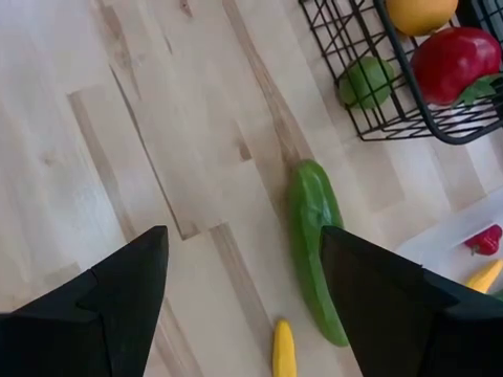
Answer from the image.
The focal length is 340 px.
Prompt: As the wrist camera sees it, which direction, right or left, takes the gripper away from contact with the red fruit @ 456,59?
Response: left

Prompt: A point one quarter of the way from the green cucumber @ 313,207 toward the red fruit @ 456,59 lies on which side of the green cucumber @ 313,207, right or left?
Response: right

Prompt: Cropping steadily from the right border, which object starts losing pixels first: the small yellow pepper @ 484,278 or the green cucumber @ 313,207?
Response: the small yellow pepper

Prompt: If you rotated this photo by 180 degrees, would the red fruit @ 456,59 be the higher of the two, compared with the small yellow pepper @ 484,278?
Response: no

